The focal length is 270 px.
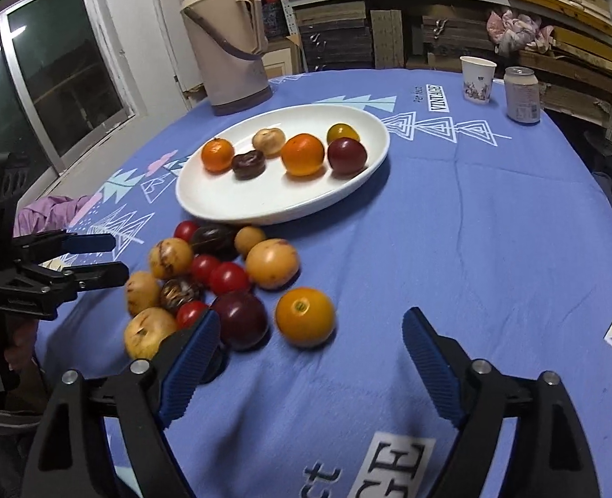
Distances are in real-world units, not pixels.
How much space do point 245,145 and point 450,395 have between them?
15.21 inches

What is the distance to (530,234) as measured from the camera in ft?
0.589

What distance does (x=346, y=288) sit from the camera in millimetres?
194

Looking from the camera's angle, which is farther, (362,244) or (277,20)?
(277,20)

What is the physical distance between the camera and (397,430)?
0.397 feet

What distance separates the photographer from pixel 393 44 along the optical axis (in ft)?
3.448

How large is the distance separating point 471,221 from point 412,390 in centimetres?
15.3

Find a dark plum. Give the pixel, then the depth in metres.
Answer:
(241, 318), 0.161 metres

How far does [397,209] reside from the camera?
23.5cm

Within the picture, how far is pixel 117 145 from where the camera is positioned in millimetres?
1117

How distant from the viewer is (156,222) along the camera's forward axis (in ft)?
1.021

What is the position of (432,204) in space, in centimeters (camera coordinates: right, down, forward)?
(11.8, -4.1, 23.1)

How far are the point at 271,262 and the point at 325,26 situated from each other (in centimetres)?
148.4

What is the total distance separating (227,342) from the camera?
16.4 cm

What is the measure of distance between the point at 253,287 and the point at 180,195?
0.478 feet

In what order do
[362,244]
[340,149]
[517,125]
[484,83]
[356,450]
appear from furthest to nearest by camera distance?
[484,83]
[517,125]
[340,149]
[362,244]
[356,450]

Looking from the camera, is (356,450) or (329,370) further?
(329,370)

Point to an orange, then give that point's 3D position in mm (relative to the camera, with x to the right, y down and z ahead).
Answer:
(306, 316), at (0, 38, 150)

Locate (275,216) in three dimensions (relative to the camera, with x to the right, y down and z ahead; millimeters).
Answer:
(-24, -26, 218)
